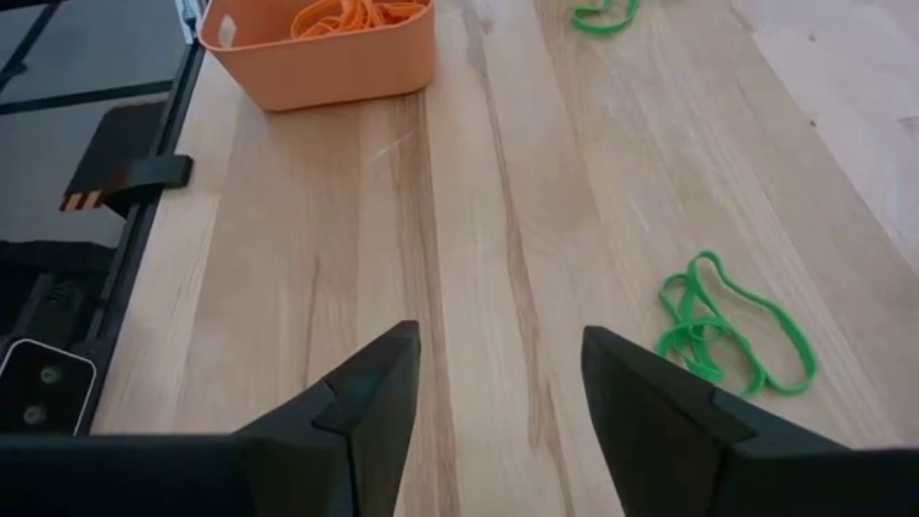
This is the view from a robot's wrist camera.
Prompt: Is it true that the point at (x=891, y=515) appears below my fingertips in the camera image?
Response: Yes

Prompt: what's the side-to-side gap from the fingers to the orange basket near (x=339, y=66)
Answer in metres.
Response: Left 0.090 m

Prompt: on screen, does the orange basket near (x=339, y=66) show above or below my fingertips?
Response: Above

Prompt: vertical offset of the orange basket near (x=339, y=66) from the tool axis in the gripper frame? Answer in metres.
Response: Up 0.068 m

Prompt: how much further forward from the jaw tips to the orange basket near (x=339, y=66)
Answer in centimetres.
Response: ~22.9 cm

